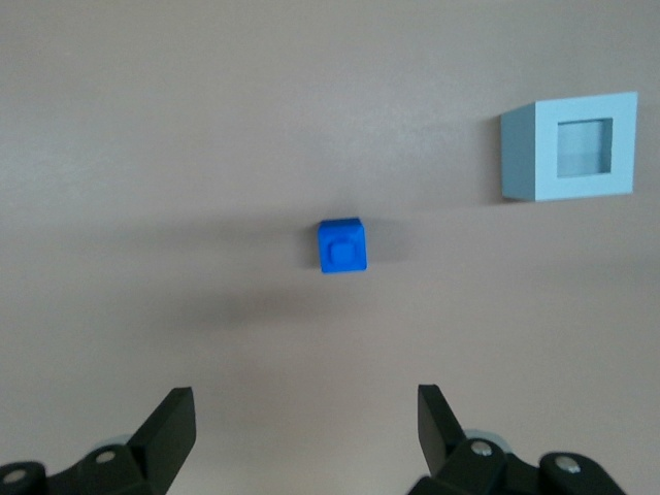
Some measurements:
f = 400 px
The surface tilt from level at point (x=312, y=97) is 0°.
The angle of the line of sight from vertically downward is 11°.
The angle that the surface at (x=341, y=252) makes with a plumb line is 83°.
